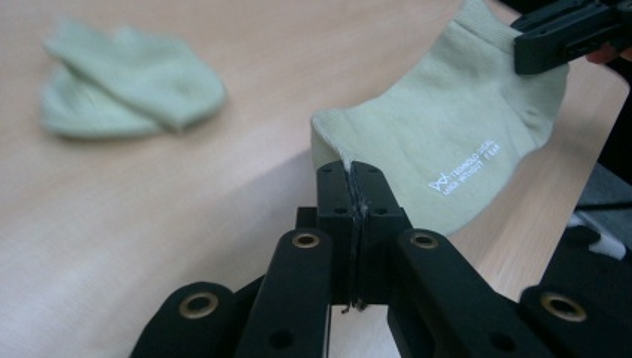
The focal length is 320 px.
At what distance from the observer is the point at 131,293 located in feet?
0.432

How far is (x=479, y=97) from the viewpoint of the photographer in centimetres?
17.1

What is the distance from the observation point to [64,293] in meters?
0.126

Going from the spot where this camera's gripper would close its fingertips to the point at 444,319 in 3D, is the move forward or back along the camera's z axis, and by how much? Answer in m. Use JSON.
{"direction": "back", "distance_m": 0.063}

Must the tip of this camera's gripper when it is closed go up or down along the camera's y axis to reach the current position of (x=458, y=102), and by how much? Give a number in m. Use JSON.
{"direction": "up", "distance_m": 0.047}

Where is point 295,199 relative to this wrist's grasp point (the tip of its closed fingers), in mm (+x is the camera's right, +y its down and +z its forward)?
(-21, 4, 63)

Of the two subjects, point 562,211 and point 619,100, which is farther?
point 619,100

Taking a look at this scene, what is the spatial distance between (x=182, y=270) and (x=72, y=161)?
81mm

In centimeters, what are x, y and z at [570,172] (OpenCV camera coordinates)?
(19.8, -0.5, 24.8)

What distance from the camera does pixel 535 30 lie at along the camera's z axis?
166mm

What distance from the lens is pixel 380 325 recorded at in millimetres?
146

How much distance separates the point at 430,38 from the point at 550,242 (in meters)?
0.215

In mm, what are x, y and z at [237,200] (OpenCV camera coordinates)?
(-40, 11, 167)

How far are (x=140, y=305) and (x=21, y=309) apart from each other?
0.134 feet

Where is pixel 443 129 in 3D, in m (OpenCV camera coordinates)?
(0.064, -0.025, 0.161)

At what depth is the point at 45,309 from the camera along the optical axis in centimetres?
12.2

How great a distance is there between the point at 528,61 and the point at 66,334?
0.789 feet

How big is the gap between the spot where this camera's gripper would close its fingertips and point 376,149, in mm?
44

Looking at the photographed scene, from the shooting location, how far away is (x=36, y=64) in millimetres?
188

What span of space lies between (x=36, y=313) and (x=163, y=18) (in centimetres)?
20.8

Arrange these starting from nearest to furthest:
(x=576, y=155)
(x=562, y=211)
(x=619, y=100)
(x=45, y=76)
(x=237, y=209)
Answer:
(x=237, y=209), (x=45, y=76), (x=562, y=211), (x=576, y=155), (x=619, y=100)

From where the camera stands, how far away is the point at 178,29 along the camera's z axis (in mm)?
237

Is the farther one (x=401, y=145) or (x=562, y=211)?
(x=562, y=211)

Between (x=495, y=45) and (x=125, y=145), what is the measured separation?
0.204m

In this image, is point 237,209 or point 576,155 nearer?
point 237,209

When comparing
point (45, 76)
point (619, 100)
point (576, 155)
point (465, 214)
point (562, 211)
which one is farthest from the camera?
point (619, 100)

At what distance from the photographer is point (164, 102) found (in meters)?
0.177
